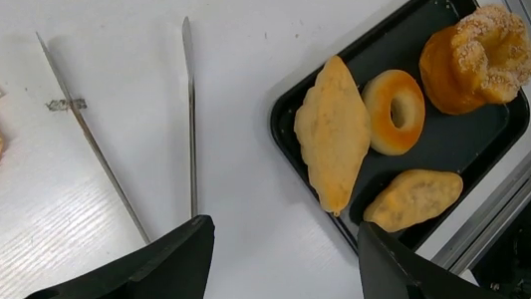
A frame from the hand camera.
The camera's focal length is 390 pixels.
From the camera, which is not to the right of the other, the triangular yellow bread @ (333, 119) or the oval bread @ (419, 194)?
the triangular yellow bread
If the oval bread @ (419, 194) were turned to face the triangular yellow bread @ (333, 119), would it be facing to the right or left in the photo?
left
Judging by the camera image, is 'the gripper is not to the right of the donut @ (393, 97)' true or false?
true
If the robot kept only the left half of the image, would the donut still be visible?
no
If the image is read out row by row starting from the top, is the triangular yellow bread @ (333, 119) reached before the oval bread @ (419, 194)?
yes
